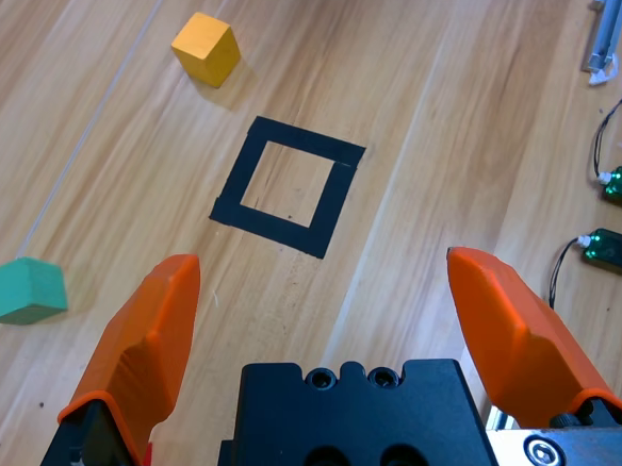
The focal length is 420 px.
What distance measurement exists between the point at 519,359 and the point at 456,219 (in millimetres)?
242

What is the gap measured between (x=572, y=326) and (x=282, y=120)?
0.903 feet

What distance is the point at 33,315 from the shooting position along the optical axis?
327 mm

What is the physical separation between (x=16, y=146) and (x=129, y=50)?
145 mm

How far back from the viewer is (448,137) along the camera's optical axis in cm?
34.7

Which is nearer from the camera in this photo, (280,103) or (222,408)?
(222,408)

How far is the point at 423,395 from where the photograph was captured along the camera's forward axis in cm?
7.4

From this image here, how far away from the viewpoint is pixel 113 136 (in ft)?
1.269

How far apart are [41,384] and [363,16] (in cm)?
42.5

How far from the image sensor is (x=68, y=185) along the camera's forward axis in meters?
0.377

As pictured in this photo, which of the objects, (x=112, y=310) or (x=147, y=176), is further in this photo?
(x=147, y=176)

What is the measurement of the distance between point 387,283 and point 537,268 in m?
0.109

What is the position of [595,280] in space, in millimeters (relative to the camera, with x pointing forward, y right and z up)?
(301, 203, -34)

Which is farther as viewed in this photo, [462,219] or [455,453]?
[462,219]

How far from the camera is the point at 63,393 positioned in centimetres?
32.2

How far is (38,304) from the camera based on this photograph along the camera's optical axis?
31.2cm

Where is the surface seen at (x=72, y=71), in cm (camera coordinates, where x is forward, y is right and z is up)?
(41.6, -24.0, 16.3)

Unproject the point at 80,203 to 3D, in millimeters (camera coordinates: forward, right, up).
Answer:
(370, -208, 26)

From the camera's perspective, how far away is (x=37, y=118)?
1.325 ft

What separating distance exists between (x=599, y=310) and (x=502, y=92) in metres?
0.186

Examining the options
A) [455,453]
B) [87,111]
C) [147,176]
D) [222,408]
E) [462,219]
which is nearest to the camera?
[455,453]

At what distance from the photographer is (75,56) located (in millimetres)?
421

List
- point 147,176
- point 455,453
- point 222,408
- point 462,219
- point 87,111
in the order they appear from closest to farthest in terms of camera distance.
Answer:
point 455,453
point 222,408
point 462,219
point 147,176
point 87,111
